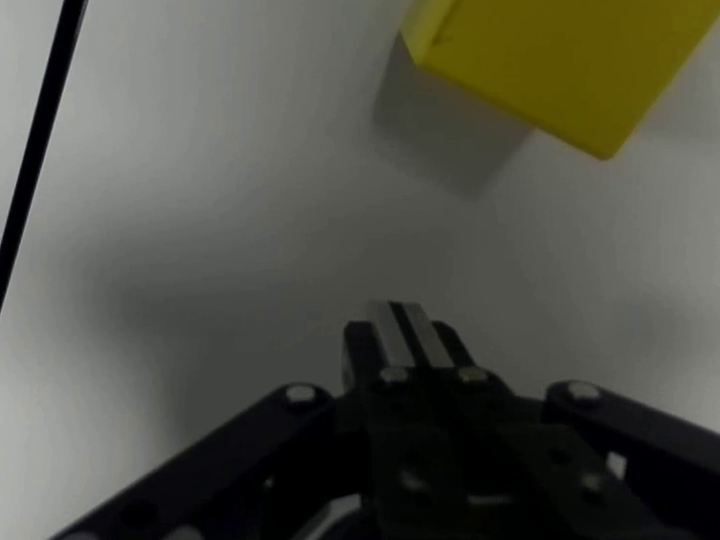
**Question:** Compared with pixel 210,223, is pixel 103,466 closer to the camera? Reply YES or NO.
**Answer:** NO

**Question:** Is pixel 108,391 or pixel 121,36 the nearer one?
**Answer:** Pixel 121,36

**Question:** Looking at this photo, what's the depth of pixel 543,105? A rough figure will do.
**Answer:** ~144 mm

